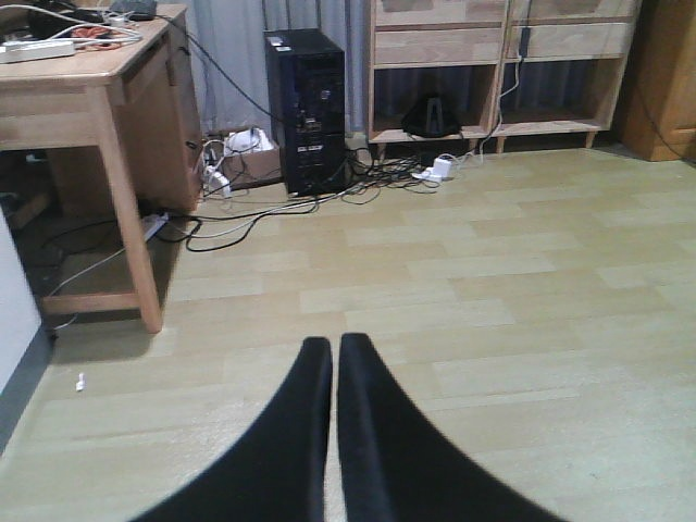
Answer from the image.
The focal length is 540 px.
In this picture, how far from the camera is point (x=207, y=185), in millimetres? About 2285 millimetres.
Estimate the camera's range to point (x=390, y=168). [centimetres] About 252.2 centimetres.
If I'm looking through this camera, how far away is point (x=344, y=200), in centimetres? About 224.8 centimetres.
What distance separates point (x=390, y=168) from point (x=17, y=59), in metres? About 1.607 metres.
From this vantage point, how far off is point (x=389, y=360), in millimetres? About 1425 millimetres.
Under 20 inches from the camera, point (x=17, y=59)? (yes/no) No.
